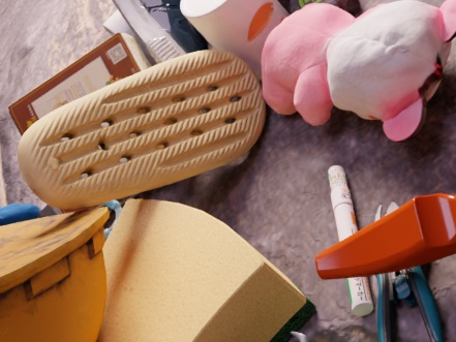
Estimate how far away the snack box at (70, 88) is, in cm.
96.1
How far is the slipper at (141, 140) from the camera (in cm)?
86.6
